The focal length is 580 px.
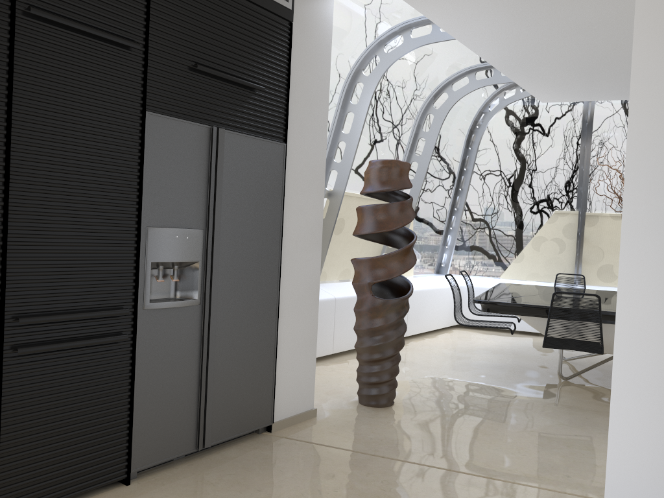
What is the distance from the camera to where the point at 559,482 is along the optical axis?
3.06 metres

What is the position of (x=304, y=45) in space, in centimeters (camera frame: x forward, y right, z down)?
(366, -18, -130)

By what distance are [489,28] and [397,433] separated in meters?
3.07

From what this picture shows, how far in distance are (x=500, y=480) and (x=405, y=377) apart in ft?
7.03

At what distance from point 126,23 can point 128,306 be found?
131cm

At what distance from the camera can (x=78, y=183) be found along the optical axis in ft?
8.19

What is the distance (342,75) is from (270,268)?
2.79 metres

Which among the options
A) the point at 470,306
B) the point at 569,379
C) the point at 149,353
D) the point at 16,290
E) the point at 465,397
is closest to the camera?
the point at 16,290

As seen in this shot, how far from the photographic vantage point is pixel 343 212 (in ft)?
20.5

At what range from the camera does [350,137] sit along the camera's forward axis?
5697mm

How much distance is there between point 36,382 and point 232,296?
3.69ft

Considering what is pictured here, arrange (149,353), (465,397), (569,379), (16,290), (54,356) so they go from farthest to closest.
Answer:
(569,379) > (465,397) > (149,353) > (54,356) > (16,290)

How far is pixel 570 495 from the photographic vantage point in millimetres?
2915

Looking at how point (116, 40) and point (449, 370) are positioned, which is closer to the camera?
point (116, 40)

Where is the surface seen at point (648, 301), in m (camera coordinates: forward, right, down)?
(1.55, 0.85, 0.14)

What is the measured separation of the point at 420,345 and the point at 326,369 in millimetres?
1821

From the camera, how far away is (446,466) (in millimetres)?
3202

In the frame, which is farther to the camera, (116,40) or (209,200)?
(209,200)

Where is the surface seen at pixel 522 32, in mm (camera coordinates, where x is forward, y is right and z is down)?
(4478, 1482, -1684)

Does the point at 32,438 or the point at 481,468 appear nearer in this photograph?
the point at 32,438

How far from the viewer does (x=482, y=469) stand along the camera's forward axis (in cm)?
319

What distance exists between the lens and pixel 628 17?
4.08 m

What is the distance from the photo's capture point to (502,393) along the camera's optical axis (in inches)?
189
